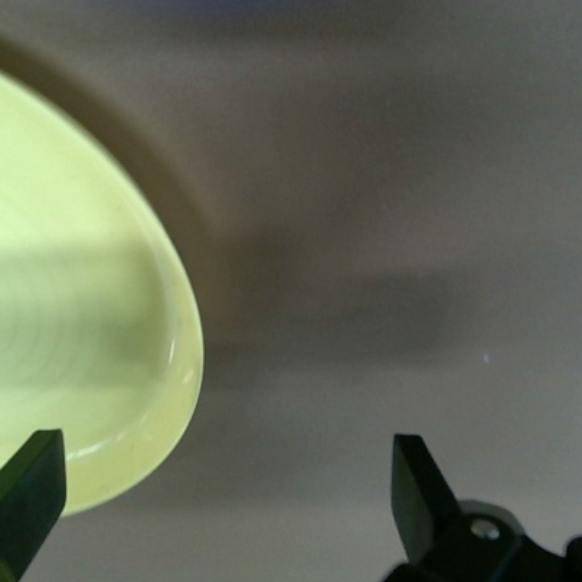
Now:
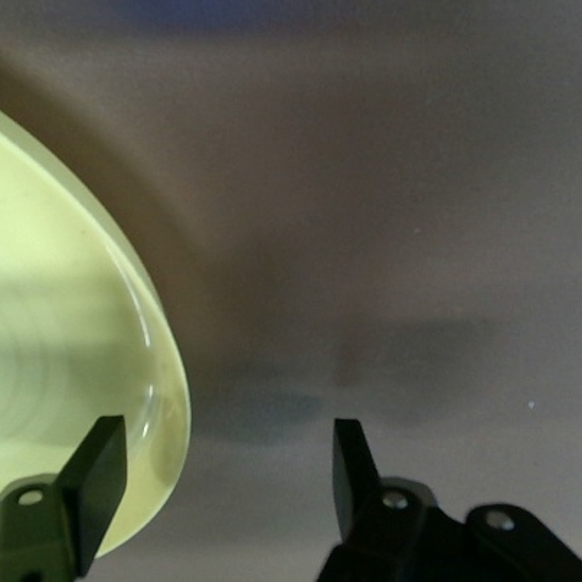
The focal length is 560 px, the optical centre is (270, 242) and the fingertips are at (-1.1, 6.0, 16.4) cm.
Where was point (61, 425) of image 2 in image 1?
[92, 378]
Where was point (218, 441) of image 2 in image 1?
[226, 391]
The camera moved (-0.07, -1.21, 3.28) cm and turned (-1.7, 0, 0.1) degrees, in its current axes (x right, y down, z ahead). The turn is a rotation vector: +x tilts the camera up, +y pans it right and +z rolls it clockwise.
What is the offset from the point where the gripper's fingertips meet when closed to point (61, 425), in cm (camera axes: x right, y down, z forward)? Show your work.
Same point in image 1: (92, 378)
Lens distortion: small
Without the rotation = (92, 378) rotated by (1.7, 0, -0.1) degrees = (93, 361)
Parallax in y = 361 − 425 = -64 px
Pixels from centre = 361 − 242 = 119 px
Depth = (focal length × move down − pixels from centre × move ahead) / parallax = (560 × (-1.21) − 119 × 3.28) / (-64) = (-677.6 − 390.32) / (-64) = -1067.92 / (-64) = 16.7 cm
Right of the camera = (x − centre x) × depth / focal length = (61 − 270) × 16.7 / 560 = -6.2 cm
Down from the camera = (y − centre y) × depth / focal length = (425 − 242) × 16.7 / 560 = 5.5 cm
Offset = (right, down, depth) − fingertips = (-6.2, 5.5, 16.7) − (-1.1, 6.0, 16.4) = (-5.1, -0.5, 0.3) cm
Between the fingers? no
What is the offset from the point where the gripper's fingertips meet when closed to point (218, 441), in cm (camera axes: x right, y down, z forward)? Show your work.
Same point in image 1: (226, 391)
Lens distortion: small
Without the rotation = (226, 391) rotated by (1.7, 0, -0.1) degrees = (227, 373)
Parallax in y = 373 − 441 = -68 px
Pixels from centre = 373 − 242 = 131 px
Depth = (focal length × move down − pixels from centre × move ahead) / parallax = (560 × (-1.21) − 131 × 3.28) / (-68) = (-677.6 − 429.68) / (-68) = -1107.28 / (-68) = 16.3 cm
Right of the camera = (x − centre x) × depth / focal length = (218 − 270) × 16.3 / 560 = -1.5 cm
Down from the camera = (y − centre y) × depth / focal length = (441 − 242) × 16.3 / 560 = 5.8 cm
Offset = (right, down, depth) − fingertips = (-1.5, 5.8, 16.3) − (-1.1, 6.0, 16.4) = (-0.4, -0.2, -0.1) cm
Between the fingers? yes
